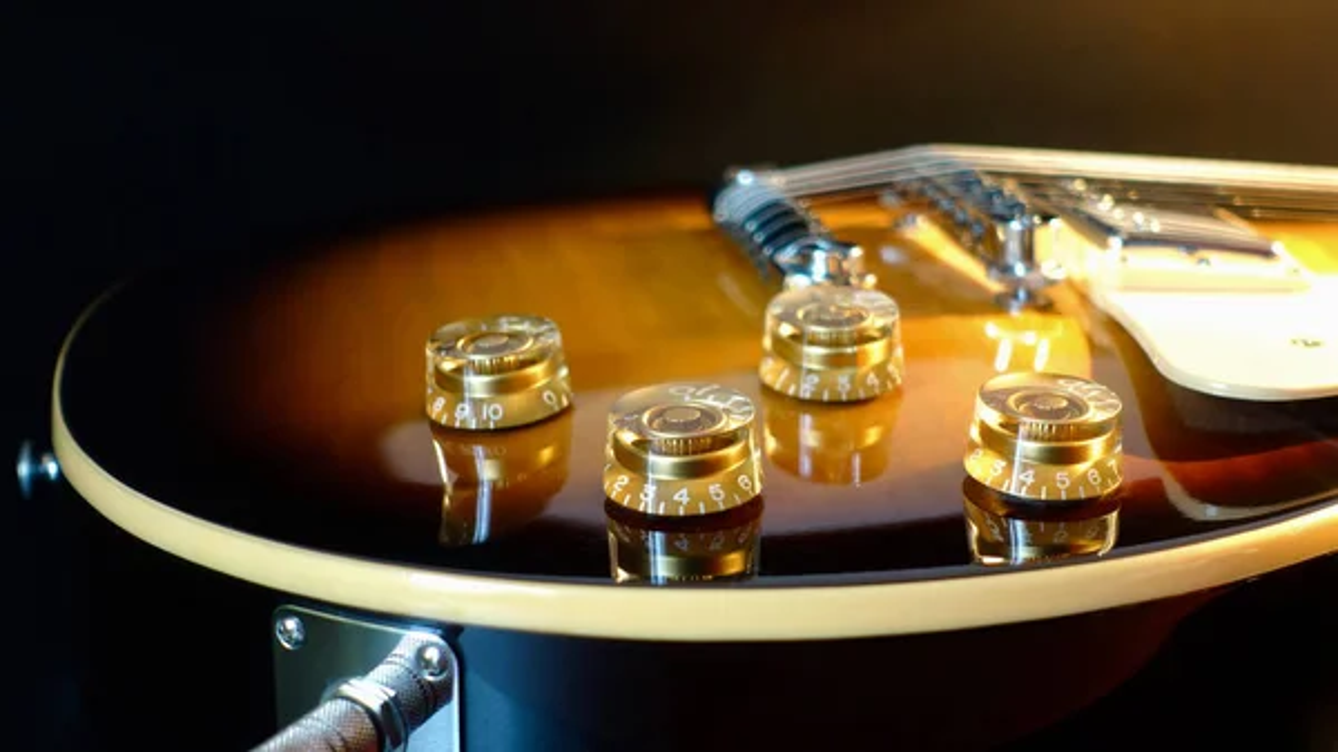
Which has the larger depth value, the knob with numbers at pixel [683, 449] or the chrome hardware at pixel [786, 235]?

chrome hardware

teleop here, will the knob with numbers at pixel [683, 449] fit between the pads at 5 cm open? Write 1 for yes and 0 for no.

1

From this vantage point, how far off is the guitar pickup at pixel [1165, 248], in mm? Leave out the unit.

469

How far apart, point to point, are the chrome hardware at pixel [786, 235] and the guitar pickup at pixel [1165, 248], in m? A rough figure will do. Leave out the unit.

0.08

